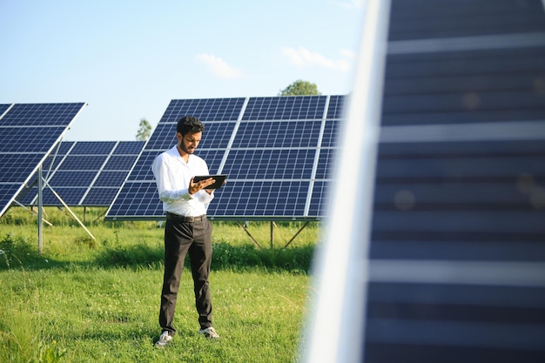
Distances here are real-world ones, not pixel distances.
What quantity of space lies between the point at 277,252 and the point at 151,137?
4.74m

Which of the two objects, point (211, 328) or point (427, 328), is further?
point (211, 328)

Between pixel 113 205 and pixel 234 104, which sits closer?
pixel 113 205

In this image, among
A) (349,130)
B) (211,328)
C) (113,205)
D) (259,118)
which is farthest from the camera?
(259,118)

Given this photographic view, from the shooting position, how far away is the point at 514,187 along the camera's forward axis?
73.7 inches

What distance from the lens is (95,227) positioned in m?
21.5

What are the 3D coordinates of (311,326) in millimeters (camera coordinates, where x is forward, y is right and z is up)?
(1429, 84, -315)

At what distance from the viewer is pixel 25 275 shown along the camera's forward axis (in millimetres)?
11188

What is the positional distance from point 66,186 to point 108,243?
9.39 metres

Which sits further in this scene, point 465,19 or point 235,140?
point 235,140

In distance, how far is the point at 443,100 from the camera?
2314 mm

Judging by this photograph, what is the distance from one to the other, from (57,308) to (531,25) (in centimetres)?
786

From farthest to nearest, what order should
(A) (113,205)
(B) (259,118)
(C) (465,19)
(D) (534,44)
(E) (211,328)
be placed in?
1. (B) (259,118)
2. (A) (113,205)
3. (E) (211,328)
4. (C) (465,19)
5. (D) (534,44)

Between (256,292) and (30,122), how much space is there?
997 cm

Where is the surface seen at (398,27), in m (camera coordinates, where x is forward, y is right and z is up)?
(2.96, 0.57, 0.70)

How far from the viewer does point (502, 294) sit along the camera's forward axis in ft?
5.03

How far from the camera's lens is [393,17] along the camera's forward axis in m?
3.11

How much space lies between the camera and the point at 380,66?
2594mm

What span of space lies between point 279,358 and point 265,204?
644 centimetres

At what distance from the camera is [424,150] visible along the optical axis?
205 cm

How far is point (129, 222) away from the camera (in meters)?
23.7

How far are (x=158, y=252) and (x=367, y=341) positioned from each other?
1175 cm

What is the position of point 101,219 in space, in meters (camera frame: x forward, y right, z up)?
(24.77, -6.46, -1.45)
